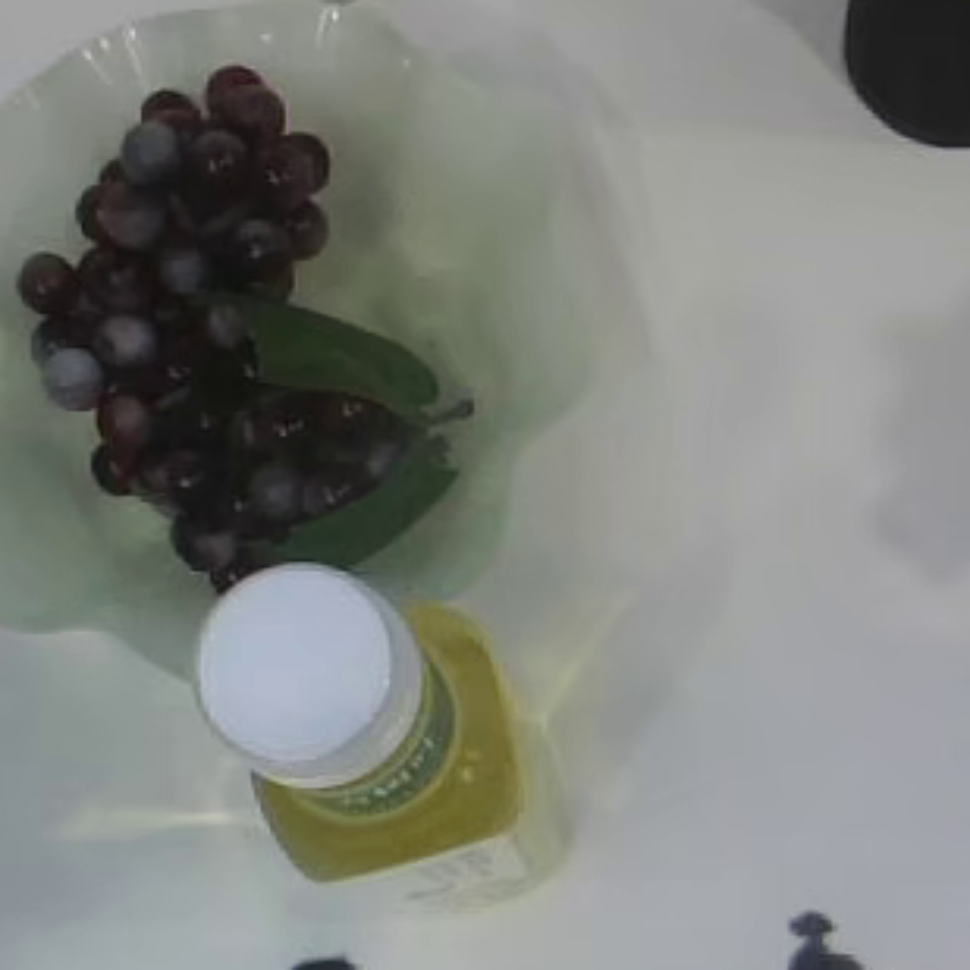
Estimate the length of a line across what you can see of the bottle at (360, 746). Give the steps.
Actual size ~ 6.1 cm
Edges: (258, 798), (499, 677)
Size in the image = sqrt((499 - 258)**2 + (798 - 677)**2) = 270 px
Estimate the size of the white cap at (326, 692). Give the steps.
Actual size ~ 4.3 cm
Edges: (228, 594), (390, 756)
Size in the image = sqrt((390 - 228)**2 + (756 - 594)**2) = 229 px
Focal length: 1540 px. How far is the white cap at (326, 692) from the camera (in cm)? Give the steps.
Distance = focal length * actual size / size in the image = 1540 * 4.3 / 229 = 28.9 cm
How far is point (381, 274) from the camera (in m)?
0.518
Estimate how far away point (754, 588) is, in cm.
48.9
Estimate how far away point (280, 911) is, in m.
0.479
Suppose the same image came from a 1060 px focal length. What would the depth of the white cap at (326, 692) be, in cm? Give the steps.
Distance = focal length * actual size / size in the image = 1060 * 4.3 / 229 = 19.9 cm
